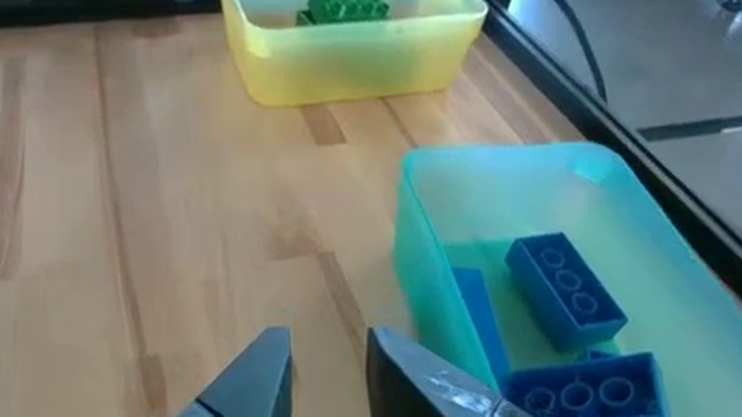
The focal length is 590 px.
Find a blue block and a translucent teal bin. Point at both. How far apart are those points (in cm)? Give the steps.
Blue block: at (579, 315), depth ≈ 30.0 cm
Translucent teal bin: at (482, 196), depth ≈ 33.6 cm
Offset across the image ≈ 7.5 cm
Depth offset = 33.6 - 30.0 = 3.6 cm
Total distance = √(offset across the image² + depth offset²) = √(7.5² + 3.6²) = 8.3 cm
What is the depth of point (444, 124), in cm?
44.3
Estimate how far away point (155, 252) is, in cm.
33.9
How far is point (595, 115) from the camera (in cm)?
43.0
